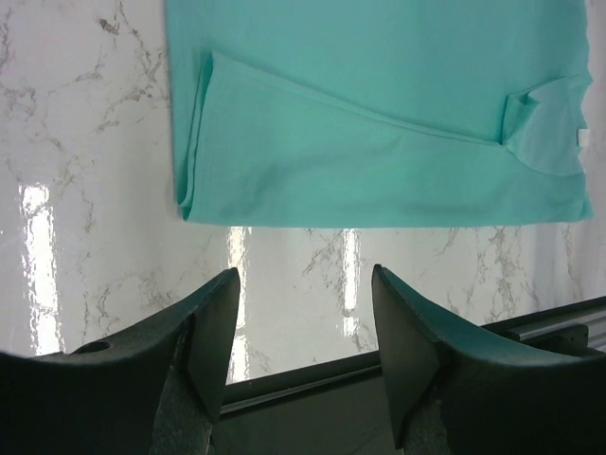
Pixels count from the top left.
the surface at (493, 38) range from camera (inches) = 18
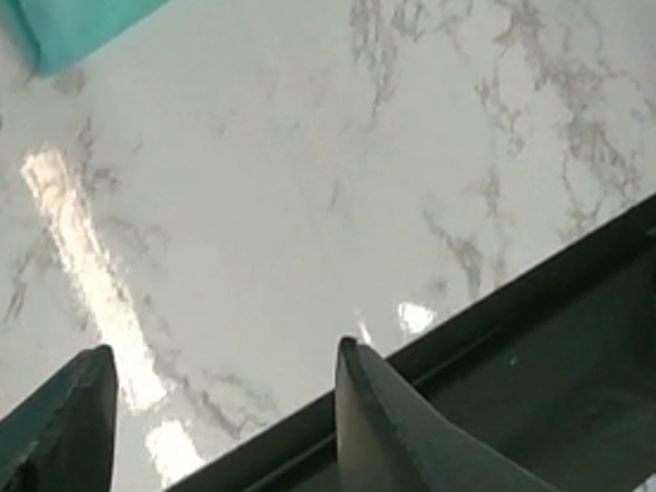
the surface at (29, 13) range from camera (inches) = 13
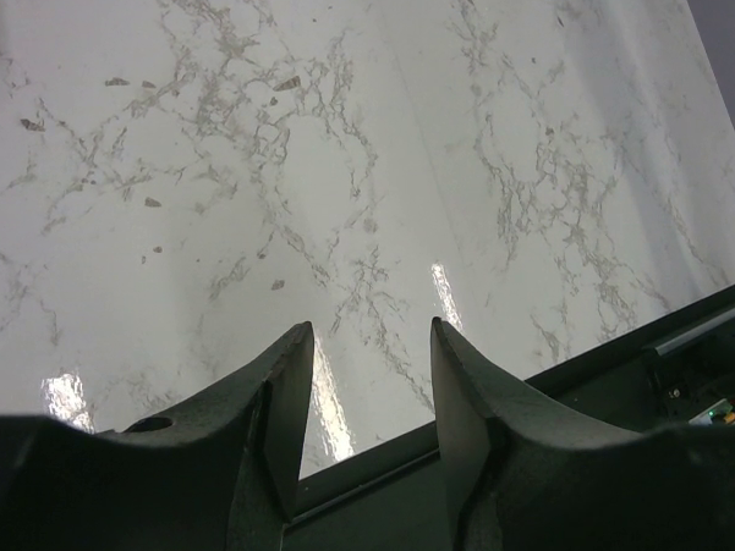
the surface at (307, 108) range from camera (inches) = 16
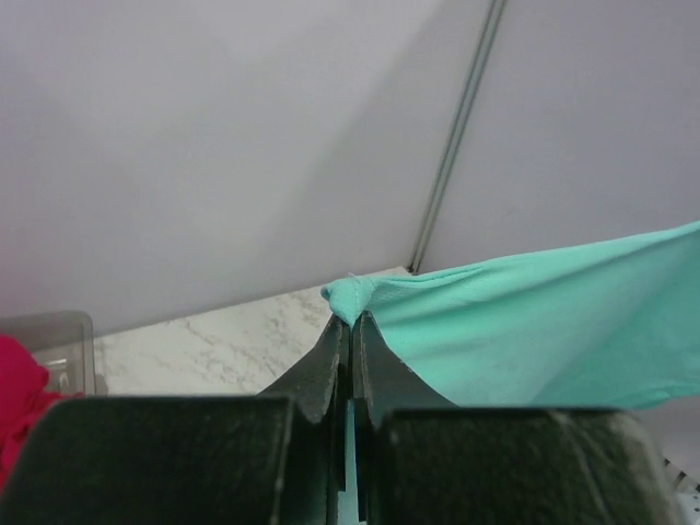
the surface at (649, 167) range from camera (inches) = 30
